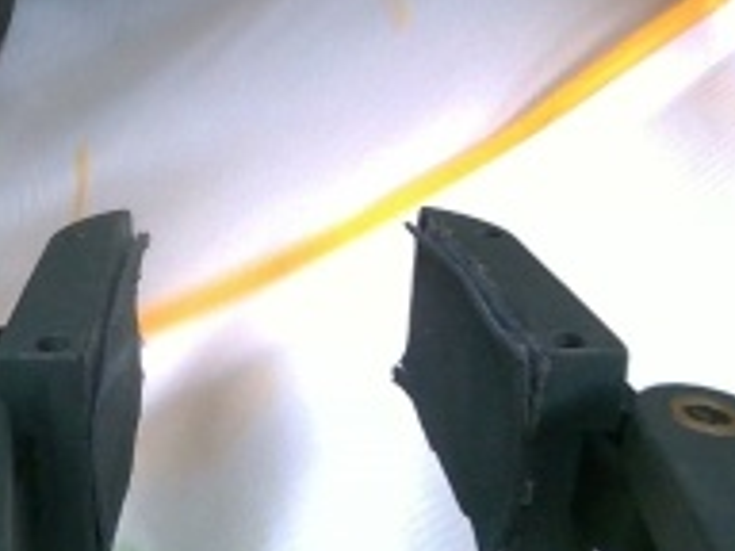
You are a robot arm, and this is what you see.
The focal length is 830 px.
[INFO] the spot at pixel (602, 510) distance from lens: 7.5 cm
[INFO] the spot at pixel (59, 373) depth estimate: 7.0 cm
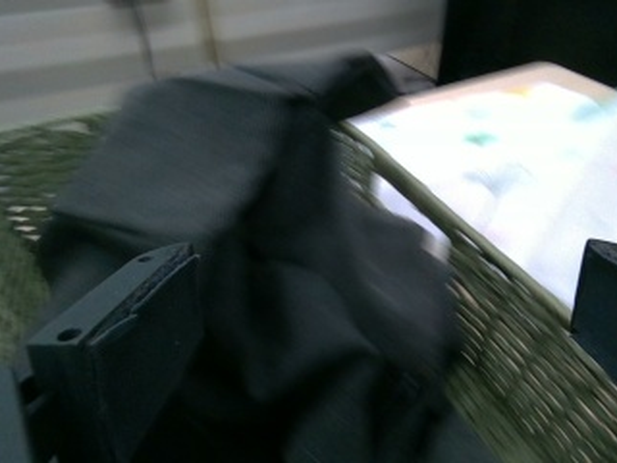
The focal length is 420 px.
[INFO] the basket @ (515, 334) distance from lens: 22.2 cm
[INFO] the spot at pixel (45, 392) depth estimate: 6.2 cm
